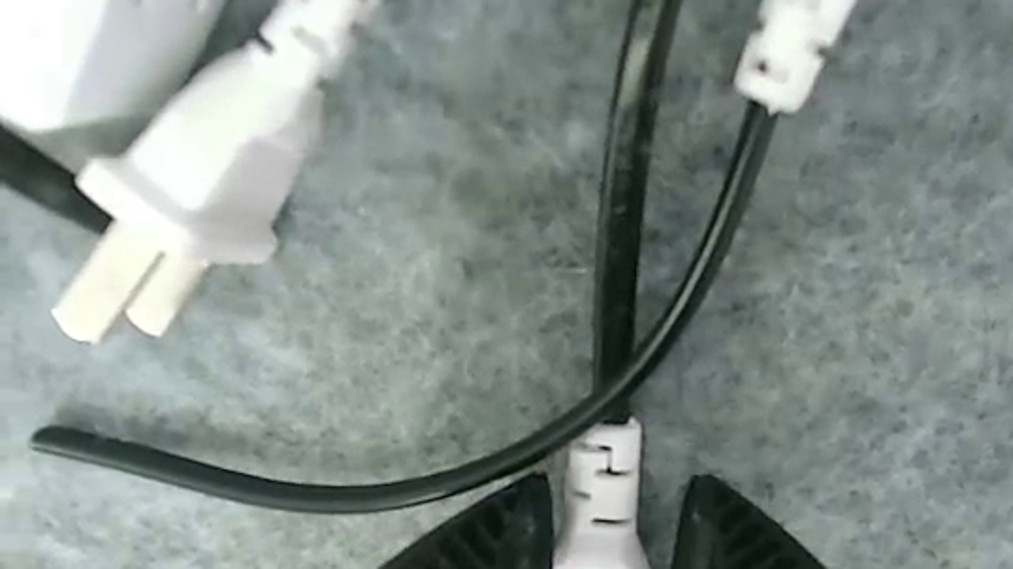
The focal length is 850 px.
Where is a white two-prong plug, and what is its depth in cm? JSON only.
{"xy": [198, 189], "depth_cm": 9.3}
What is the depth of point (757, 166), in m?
0.10
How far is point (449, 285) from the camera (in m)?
0.12
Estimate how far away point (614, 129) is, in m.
0.10
